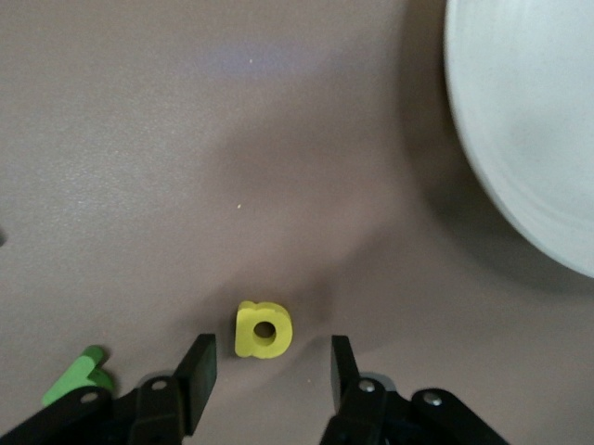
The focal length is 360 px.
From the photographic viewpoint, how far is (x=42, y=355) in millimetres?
162

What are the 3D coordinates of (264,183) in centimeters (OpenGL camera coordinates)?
(-1.5, 1.7, -15.1)

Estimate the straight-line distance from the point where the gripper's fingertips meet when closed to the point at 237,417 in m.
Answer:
0.041

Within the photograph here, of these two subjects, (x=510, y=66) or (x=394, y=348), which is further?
(x=394, y=348)

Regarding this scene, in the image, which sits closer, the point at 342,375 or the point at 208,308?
the point at 342,375

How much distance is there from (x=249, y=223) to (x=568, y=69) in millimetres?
144

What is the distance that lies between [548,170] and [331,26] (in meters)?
0.107

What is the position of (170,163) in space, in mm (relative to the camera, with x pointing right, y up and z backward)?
(-53, 25, -147)

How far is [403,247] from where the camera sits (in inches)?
6.27

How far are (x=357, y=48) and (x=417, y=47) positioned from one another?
0.024 meters

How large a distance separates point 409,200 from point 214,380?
0.382ft

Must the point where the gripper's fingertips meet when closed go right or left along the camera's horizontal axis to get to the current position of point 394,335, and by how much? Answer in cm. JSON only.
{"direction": "right", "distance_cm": 5.6}

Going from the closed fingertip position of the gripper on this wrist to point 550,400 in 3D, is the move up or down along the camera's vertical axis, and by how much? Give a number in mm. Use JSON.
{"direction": "down", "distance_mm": 29}

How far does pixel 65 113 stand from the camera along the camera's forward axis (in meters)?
0.142

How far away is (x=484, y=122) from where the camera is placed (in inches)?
5.54

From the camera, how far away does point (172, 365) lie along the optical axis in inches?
6.54

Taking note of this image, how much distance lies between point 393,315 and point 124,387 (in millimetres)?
131

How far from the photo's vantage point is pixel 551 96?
145mm

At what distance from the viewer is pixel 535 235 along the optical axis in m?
0.133

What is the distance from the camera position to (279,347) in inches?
6.32

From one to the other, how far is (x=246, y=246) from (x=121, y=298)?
0.199 feet

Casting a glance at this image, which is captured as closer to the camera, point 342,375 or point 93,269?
point 342,375

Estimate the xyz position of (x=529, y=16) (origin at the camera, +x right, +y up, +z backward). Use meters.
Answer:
(0.089, 0.081, -0.138)

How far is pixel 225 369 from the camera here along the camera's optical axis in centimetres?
16.8

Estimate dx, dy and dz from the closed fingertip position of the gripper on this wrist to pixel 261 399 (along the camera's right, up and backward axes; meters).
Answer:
(-0.008, -0.025, -0.008)
